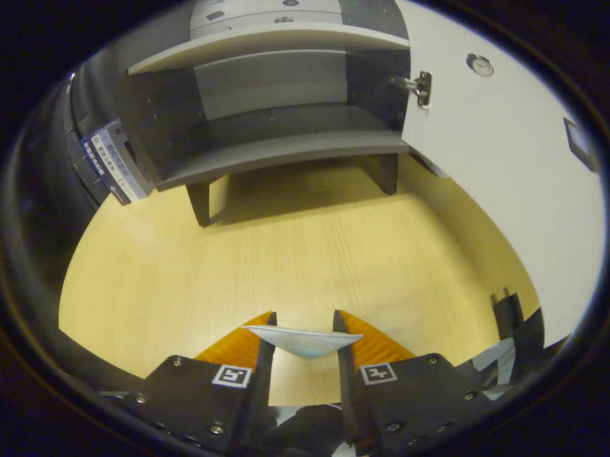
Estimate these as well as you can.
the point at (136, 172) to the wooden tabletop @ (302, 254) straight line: 17.9 in
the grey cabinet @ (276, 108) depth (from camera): 16.9 in
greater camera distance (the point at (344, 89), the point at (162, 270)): the point at (344, 89)
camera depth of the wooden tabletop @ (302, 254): 11.5 in
